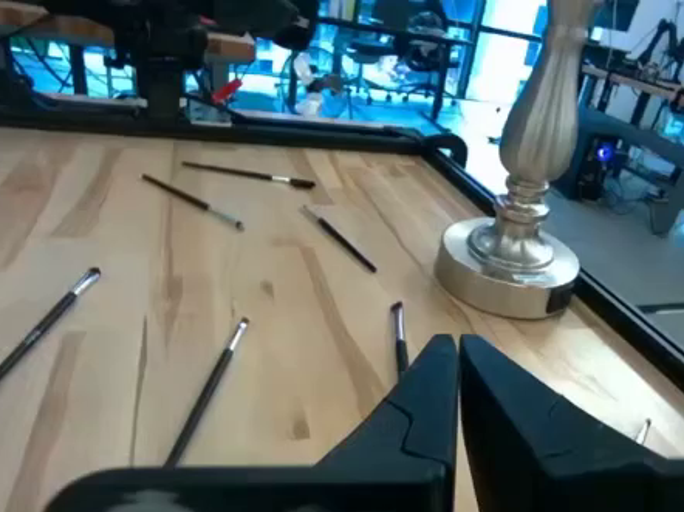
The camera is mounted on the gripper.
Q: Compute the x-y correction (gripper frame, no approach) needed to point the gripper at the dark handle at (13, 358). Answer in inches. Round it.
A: 9 left / 3 down
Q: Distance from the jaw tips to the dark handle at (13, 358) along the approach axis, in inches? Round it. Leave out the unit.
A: 6
